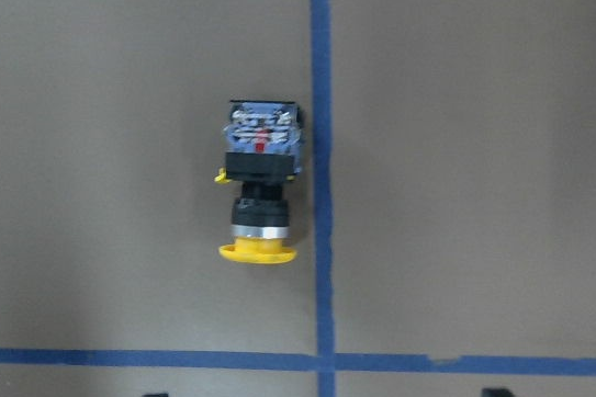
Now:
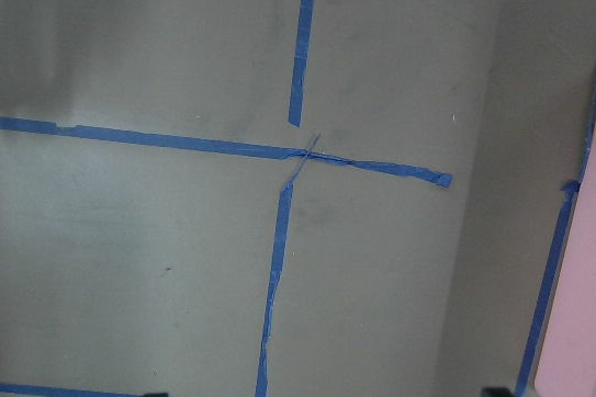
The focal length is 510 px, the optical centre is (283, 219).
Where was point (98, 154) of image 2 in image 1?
hidden
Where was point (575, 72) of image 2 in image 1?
out of view
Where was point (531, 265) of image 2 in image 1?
out of view
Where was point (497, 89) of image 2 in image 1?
out of view
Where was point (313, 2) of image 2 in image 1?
out of view
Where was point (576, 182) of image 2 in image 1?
out of view
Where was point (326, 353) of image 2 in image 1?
out of view
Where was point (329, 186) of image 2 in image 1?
out of view
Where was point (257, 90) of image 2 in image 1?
out of view
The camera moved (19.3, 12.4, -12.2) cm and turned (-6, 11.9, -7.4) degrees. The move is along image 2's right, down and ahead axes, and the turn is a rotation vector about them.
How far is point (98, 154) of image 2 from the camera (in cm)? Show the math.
Same point in image 1: hidden, so can't triangulate
Estimated depth ≈ 41.1 cm
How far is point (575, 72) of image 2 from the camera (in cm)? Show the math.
Same point in image 1: out of view, so can't triangulate
Estimated depth ≈ 40.2 cm
